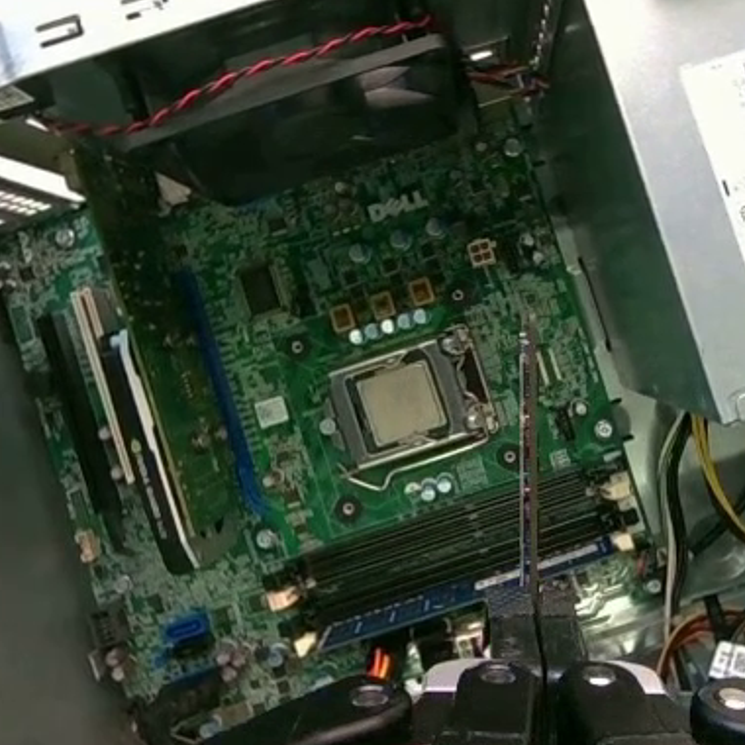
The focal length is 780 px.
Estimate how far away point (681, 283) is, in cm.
20.6
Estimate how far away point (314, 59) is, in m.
0.204
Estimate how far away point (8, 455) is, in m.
0.322
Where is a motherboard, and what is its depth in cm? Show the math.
Pixel: (277, 381)
Edges: (58, 472), (579, 307)
Apparent span = √((579 - 58)² + (472 - 307)²) = 547 px
Actual span ≈ 24.3 cm
Distance from the camera = focal length · actual span / apparent span = 780 · 24.3 / 547 = 34.7 cm
